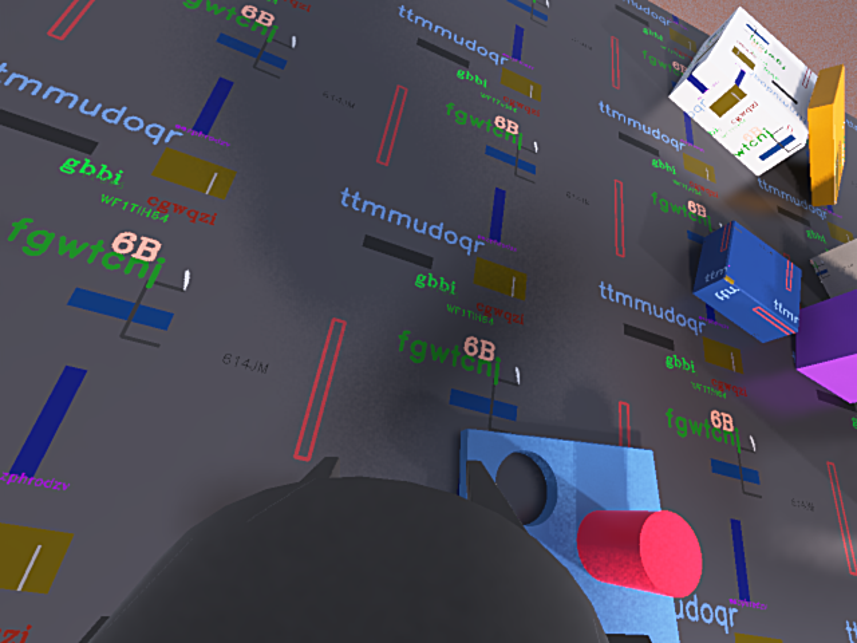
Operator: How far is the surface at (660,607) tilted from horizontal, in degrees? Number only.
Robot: 0
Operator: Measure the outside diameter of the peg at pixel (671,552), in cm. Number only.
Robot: 3.0
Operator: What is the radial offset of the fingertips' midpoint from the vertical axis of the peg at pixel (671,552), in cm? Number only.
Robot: 11.7
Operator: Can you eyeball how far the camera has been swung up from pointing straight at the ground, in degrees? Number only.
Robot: 29
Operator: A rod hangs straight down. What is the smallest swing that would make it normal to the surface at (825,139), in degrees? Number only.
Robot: 90
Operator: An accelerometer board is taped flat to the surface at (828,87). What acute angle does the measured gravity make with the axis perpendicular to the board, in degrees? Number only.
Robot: 57
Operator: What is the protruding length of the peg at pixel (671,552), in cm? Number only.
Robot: 3.8
